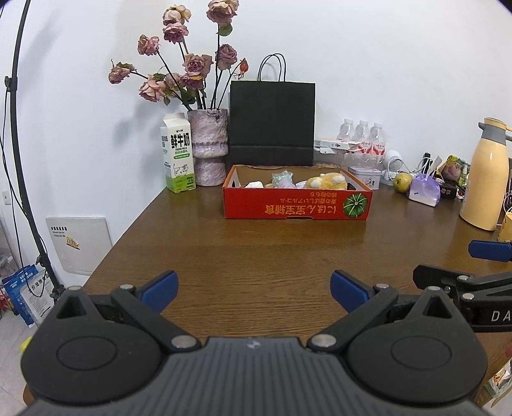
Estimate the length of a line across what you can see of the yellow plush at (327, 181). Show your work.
Physical size ≈ 9.2 cm
Opposite edges: (306, 181), (346, 181)
Size in pixels = 346 − 306 = 40 px
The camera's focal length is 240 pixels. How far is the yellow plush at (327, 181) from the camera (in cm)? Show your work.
Distance = focal length × physical size ÷ size in pixels = 240 × 9.2 ÷ 40 = 55.2 cm
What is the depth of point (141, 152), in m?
0.800
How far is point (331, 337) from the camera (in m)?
0.060
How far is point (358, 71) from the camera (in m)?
0.700
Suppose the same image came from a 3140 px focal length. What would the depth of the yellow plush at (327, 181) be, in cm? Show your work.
Distance = focal length × physical size ÷ size in pixels = 3140 × 9.2 ÷ 40 = 722.2 cm
